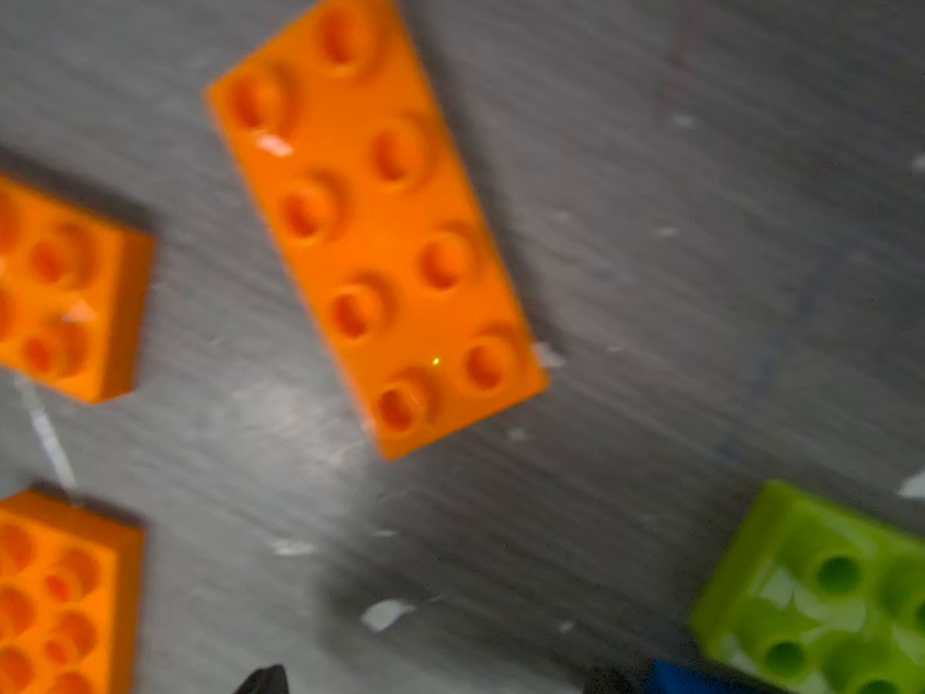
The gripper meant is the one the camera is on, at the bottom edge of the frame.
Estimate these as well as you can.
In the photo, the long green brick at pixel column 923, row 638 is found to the right of the gripper.
